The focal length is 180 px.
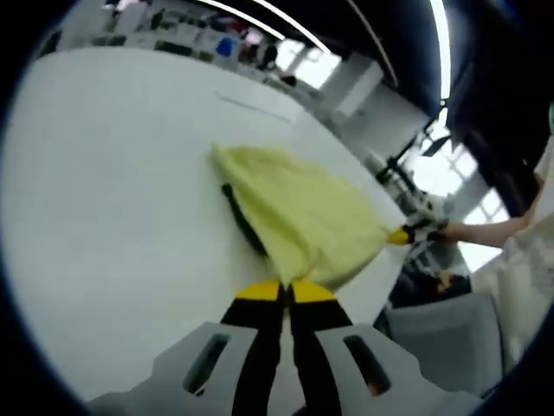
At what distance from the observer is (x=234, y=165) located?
8.47 inches

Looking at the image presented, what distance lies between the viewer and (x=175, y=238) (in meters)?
0.13

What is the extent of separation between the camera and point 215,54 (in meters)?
1.54

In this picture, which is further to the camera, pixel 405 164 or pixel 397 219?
pixel 405 164

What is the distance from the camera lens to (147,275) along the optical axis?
3.84 inches

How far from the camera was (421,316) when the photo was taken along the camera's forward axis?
157 mm

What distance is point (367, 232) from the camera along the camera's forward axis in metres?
0.33

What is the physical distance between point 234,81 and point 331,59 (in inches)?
249.27

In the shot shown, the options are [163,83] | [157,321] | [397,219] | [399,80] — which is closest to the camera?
[157,321]

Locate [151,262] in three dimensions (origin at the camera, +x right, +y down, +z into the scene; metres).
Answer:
(-0.099, 0.044, 0.106)

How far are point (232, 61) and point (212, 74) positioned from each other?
5.283 feet

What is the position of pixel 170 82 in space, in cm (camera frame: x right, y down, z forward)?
(-29.0, -30.5, 32.5)

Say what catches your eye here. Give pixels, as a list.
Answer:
- pale yellow garment [304, 212]
- white table [113, 191]

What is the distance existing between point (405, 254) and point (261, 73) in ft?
8.53

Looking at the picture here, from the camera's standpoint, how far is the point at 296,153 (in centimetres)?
42.3

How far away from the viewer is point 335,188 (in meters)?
0.38

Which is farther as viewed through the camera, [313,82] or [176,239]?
[313,82]

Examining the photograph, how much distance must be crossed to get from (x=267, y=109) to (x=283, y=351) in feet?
2.10
